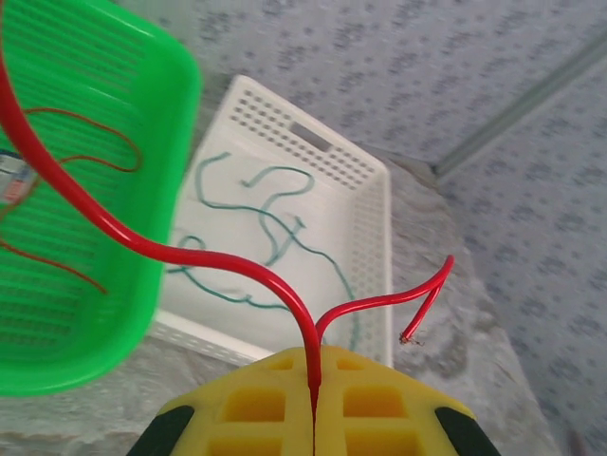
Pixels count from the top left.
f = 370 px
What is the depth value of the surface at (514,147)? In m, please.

0.765 m

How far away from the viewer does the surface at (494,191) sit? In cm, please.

79.4 cm

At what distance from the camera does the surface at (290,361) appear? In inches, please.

3.2 in

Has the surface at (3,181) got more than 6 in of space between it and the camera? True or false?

true

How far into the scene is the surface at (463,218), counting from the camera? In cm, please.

85.0 cm

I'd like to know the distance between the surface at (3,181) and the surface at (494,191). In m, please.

0.818 m

